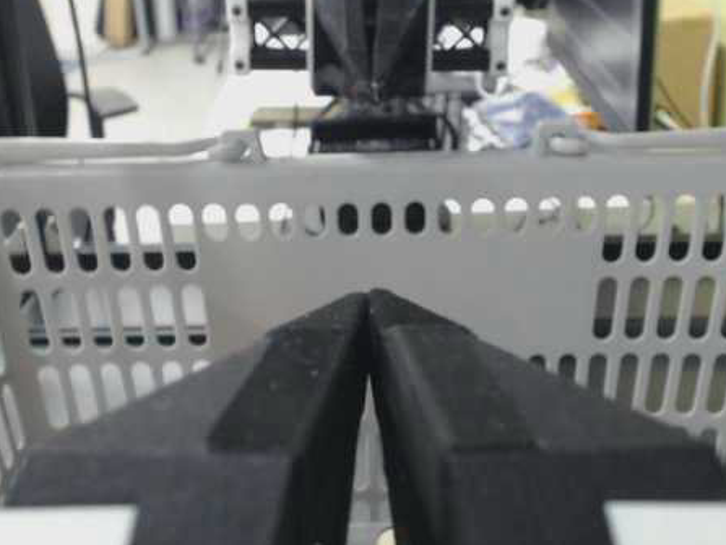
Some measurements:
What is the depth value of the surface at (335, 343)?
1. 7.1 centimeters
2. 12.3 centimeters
2
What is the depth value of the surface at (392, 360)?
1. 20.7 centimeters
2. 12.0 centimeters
2
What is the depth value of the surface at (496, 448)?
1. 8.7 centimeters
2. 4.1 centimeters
1
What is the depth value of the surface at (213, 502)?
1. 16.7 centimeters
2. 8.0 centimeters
2
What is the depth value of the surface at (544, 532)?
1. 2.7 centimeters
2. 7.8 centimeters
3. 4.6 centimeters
2
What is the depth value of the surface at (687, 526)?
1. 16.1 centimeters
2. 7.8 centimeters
2
